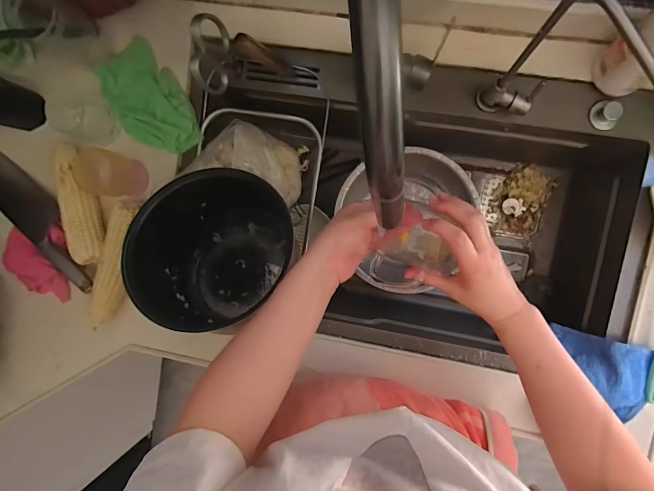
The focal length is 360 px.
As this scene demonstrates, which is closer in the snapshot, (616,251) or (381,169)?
(381,169)

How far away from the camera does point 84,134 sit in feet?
1.971

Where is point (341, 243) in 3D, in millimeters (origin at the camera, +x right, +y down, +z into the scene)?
(19, -3, 403)

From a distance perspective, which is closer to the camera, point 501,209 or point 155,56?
point 155,56

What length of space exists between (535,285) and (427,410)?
0.421m

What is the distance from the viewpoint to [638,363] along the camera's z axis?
0.476m

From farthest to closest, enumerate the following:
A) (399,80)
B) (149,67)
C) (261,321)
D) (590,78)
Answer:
(149,67) → (590,78) → (261,321) → (399,80)

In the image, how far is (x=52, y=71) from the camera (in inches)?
21.72

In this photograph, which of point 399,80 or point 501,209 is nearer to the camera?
point 399,80

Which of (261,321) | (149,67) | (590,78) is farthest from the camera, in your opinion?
(149,67)

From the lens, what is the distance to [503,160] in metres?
0.728

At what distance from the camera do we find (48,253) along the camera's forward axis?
2.097 feet

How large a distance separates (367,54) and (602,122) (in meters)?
0.503

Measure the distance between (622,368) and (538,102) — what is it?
40.9 cm

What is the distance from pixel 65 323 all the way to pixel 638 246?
0.956 m

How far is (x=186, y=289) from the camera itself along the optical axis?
61.7 cm

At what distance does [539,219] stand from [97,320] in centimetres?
84.2

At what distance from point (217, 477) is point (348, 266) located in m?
0.241

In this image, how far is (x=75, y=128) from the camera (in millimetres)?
588

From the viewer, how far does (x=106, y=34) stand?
1.983 feet

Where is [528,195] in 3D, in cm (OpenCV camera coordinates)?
(41.3, -10.1, 70.8)

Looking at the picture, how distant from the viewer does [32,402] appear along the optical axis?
676 mm

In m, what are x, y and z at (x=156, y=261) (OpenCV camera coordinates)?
(-0.256, 0.025, 0.559)
